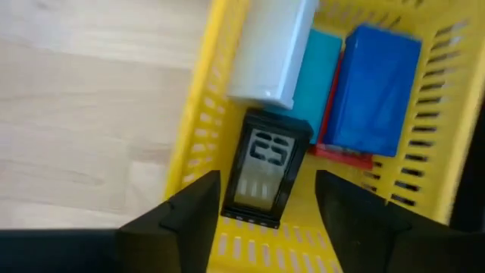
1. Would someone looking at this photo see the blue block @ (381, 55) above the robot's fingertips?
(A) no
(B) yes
(B)
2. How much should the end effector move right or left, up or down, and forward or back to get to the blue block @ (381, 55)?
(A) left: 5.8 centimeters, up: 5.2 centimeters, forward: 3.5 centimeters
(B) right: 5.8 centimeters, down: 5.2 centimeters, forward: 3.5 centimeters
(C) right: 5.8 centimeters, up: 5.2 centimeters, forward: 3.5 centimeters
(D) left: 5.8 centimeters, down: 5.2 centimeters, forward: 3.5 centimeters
(C)
